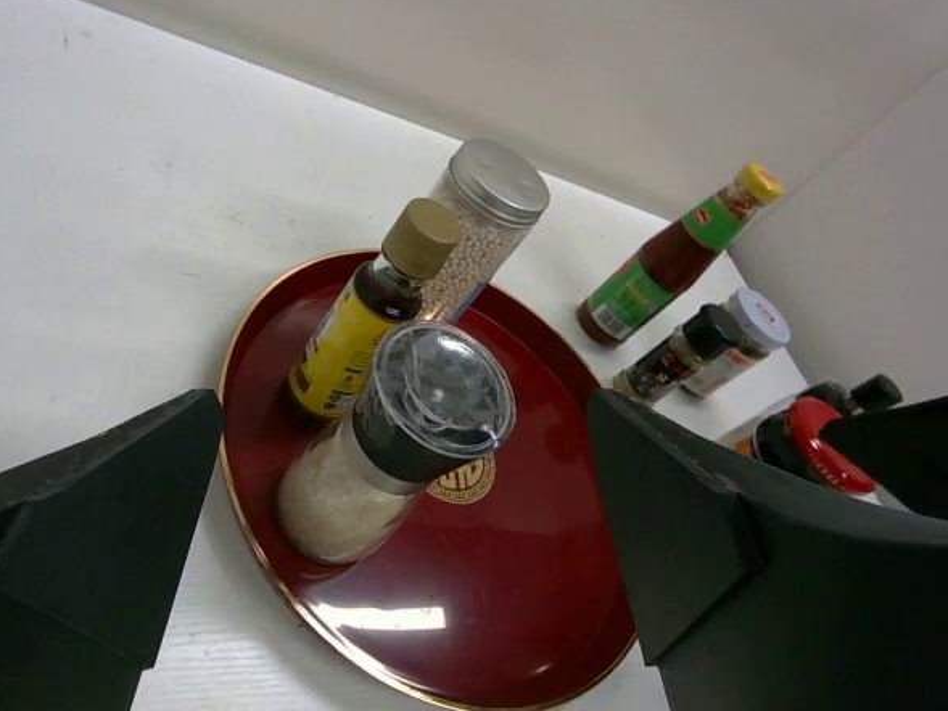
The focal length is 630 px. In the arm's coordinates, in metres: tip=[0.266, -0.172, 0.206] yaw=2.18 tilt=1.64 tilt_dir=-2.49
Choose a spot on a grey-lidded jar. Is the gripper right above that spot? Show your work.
Grey-lidded jar: pixel (435, 409)
Spot straight below the gripper: (192, 642)
Error right in the image: about 0.043 m
Error up in the image: about 0.052 m
Image right, in the arm's axes = (cos(yaw), sin(yaw)) = (cos(2.18), sin(2.18)) = (-0.572, 0.820)
Image up, in the arm's axes = (-sin(yaw), cos(yaw)) = (-0.820, -0.572)
Move = error right * image right + error up * image up = 0.043 * (-0.572, 0.820) + 0.052 * (-0.820, -0.572) = (-0.067, 0.006) m
New position = tip + move = (0.266, -0.172) + (-0.067, 0.006) = (0.199, -0.166) m
Length of the move = sqrt((-0.067)^2 + 0.006^2) = 0.067 m
Lined up (within 0.02 m)? 0.067 >= 0.02, so no
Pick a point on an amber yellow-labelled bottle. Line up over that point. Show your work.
Amber yellow-labelled bottle: pixel (380, 296)
Spot straight below the gripper: (192, 642)
Error right in the image: about 0.026 m
Error up in the image: about 0.123 m
Image right, in the arm's axes = (cos(yaw), sin(yaw)) = (cos(2.18), sin(2.18)) = (-0.572, 0.820)
Image up, in the arm's axes = (-sin(yaw), cos(yaw)) = (-0.820, -0.572)
Move = error right * image right + error up * image up = 0.026 * (-0.572, 0.820) + 0.123 * (-0.820, -0.572) = (-0.116, -0.049) m
New position = tip + move = (0.266, -0.172) + (-0.116, -0.049) = (0.150, -0.221) m
Length of the move = sqrt((-0.116)^2 + (-0.049)^2) = 0.126 m
Already lined up (within 0.02 m)? 0.126 >= 0.02, so no
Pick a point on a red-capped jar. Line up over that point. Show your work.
Red-capped jar: pixel (784, 441)
Spot straight below the gripper: (192, 642)
Error right in the image: about 0.297 m
Error up in the image: about 0.125 m
Image right, in the arm's axes = (cos(yaw), sin(yaw)) = (cos(2.18), sin(2.18)) = (-0.572, 0.820)
Image up, in the arm's axes = (-sin(yaw), cos(yaw)) = (-0.820, -0.572)
Move = error right * image right + error up * image up = 0.297 * (-0.572, 0.820) + 0.125 * (-0.820, -0.572) = (-0.272, 0.172) m
New position = tip + move = (0.266, -0.172) + (-0.272, 0.172) = (-0.006, 0.000) m
Length of the move = sqrt((-0.272)^2 + 0.172^2) = 0.322 m
Already lined up (within 0.02 m)? 0.322 >= 0.02, so no
